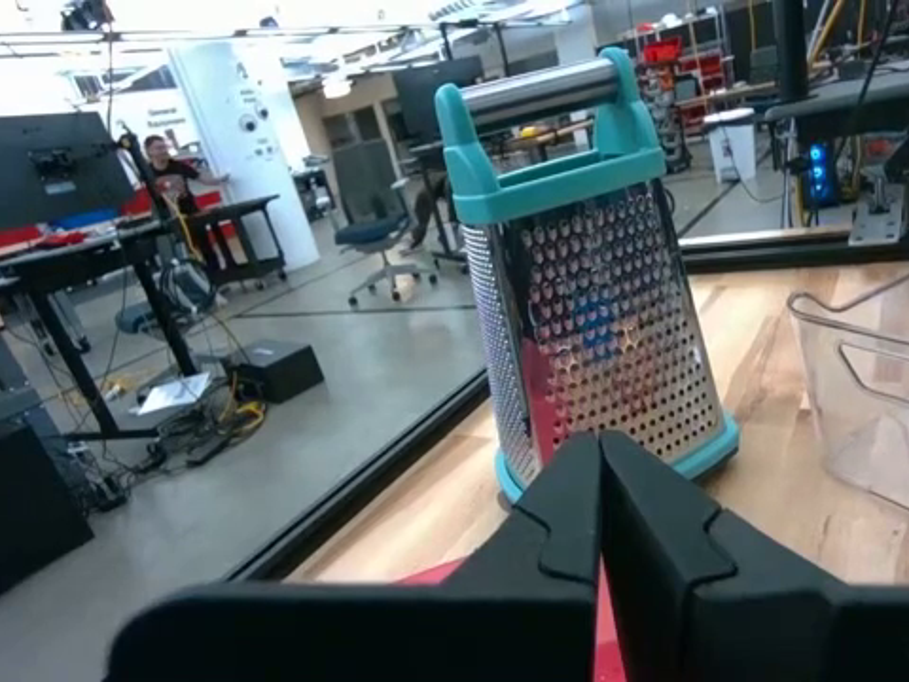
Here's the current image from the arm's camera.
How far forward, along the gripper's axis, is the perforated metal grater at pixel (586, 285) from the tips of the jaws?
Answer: Looks like 0.221 metres.
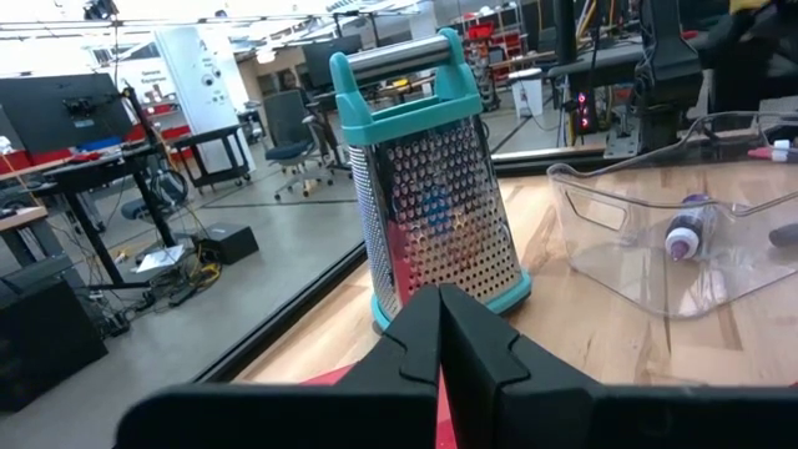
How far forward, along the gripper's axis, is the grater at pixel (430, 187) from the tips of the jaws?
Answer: Looks like 0.220 metres.
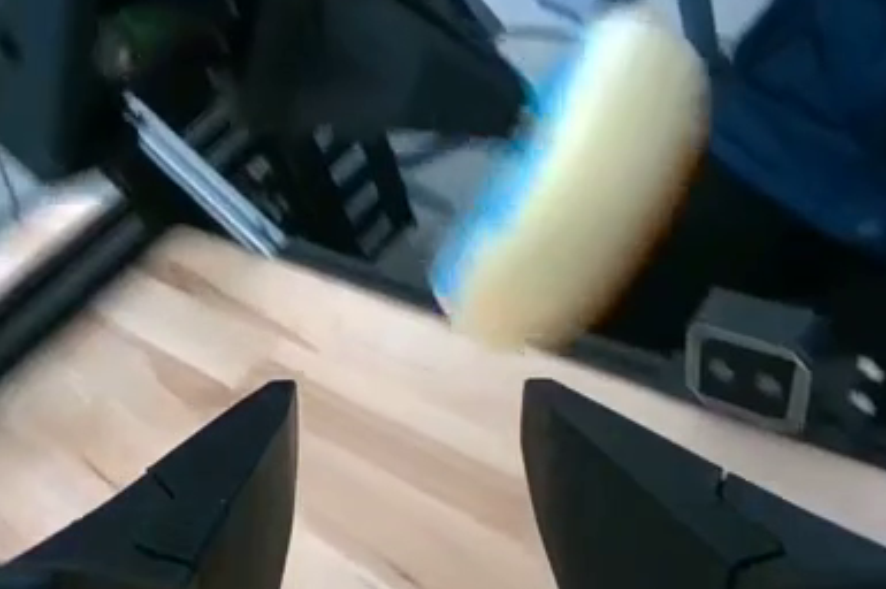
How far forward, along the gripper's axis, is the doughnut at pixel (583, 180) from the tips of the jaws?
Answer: Looks like 0.043 metres.
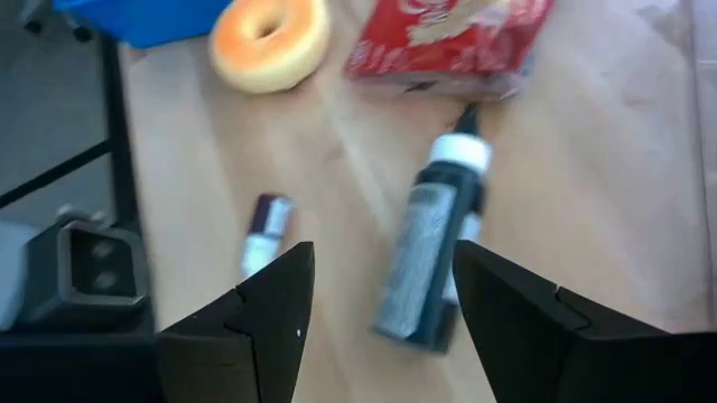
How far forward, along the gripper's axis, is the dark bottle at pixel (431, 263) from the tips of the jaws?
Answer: Looks like 0.034 metres.
